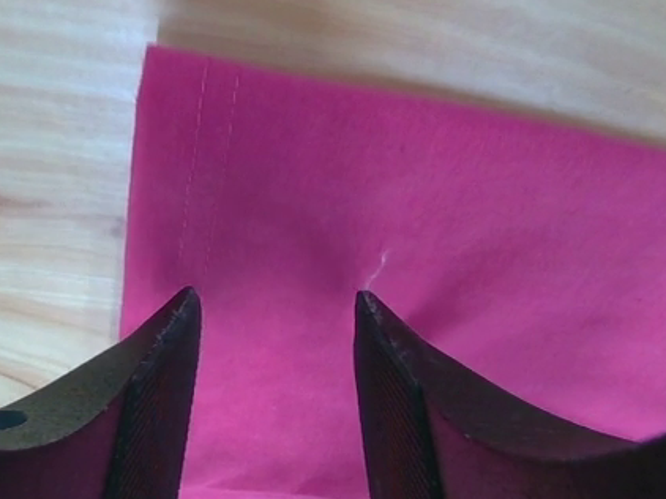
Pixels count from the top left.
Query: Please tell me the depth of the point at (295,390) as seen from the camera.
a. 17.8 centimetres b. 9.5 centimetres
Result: a. 17.8 centimetres
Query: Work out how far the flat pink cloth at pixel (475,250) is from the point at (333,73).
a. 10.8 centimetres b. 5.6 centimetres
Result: b. 5.6 centimetres
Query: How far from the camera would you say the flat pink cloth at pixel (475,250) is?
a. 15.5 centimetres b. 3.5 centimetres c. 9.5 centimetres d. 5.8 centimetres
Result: a. 15.5 centimetres
